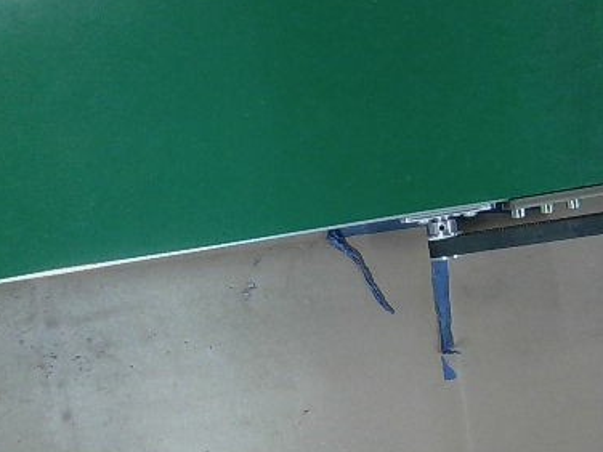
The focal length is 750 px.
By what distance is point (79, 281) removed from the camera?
0.475 m

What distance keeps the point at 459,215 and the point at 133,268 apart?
8.07 inches

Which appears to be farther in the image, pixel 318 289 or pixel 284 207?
pixel 318 289

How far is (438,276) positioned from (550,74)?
0.455 feet

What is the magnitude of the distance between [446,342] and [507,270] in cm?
5.8

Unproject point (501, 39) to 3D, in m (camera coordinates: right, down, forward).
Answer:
(0.101, -0.094, 0.378)

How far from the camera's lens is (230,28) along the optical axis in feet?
1.287

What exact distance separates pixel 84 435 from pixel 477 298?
0.263 meters

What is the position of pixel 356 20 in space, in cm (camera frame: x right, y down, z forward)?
(2.8, -10.4, 38.6)

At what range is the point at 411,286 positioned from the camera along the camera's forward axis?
45.5 cm

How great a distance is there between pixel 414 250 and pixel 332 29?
0.469ft

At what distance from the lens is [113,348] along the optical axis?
474mm

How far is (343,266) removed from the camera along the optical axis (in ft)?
1.506

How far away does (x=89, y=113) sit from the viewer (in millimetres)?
400

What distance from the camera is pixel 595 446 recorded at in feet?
1.457

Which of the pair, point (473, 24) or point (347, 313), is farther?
point (347, 313)

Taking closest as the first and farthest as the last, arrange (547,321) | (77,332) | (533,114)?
(533,114) < (547,321) < (77,332)

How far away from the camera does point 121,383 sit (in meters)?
0.473

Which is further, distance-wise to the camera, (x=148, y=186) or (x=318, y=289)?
(x=318, y=289)

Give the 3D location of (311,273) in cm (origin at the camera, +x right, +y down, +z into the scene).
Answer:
(0.6, 2.9, 46.1)

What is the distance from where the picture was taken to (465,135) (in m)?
0.379

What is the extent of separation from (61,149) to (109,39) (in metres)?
0.062

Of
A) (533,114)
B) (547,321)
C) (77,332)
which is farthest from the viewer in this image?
(77,332)
